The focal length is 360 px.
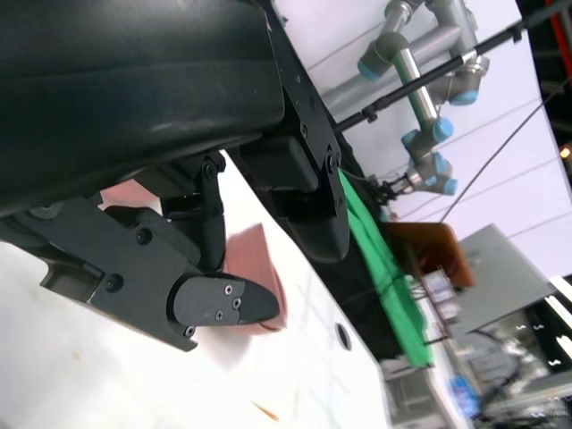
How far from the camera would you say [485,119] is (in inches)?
76.95

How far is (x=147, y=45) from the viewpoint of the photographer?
6.4 centimetres

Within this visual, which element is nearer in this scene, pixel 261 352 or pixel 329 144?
pixel 329 144

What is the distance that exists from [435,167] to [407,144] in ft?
0.450

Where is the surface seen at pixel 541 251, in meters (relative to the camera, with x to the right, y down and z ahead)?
(1.618, 0.239, 2.267)

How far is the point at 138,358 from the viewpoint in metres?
0.274

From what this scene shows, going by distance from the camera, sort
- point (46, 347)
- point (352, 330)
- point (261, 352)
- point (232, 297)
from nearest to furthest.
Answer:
point (232, 297) < point (46, 347) < point (261, 352) < point (352, 330)

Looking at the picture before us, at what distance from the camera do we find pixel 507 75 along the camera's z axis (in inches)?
72.40

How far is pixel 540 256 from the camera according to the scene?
2.281 meters

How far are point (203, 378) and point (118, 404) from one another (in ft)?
0.314

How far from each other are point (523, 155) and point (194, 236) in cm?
233.1

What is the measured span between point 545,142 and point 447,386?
1.498 m

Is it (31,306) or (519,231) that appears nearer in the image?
(31,306)

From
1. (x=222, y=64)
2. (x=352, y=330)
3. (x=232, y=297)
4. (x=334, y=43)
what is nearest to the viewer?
(x=222, y=64)

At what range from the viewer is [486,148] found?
2.029 meters

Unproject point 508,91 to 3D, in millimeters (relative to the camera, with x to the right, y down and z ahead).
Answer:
(1164, -660, 1879)

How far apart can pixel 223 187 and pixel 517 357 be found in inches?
100.33

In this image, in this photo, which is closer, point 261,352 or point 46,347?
point 46,347

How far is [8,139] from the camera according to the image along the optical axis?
2.02 inches

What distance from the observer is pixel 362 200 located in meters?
1.268

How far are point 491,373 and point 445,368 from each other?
1270 millimetres

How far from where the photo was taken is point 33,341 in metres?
0.214

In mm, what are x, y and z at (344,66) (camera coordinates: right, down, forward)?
(290, -800, 1906)
